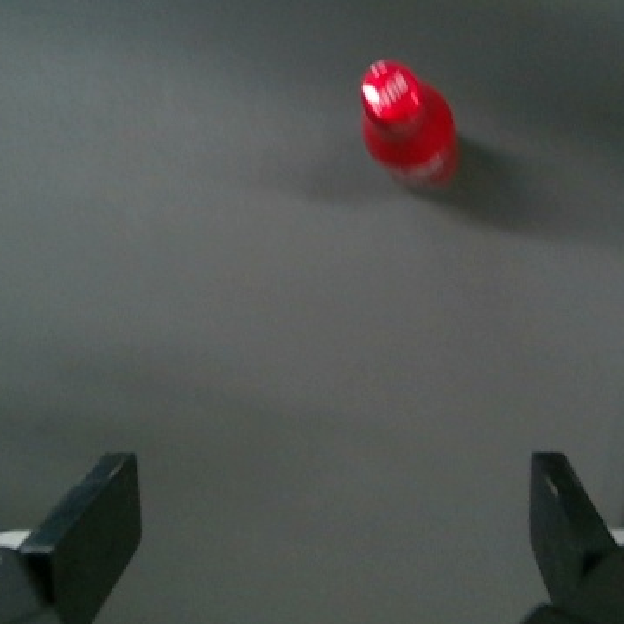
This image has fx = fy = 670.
* **the red cap target offset from the gripper tips (inches):** right by 0.7, then up by 4.0, then forward by 6.4
* **the bottle horizontal side vs hand:** right
* **gripper advance needed to reach the bottle (inches):** 6.9
* **the bottle offset above or below gripper aim (wrist camera) (inches):** up by 3.2
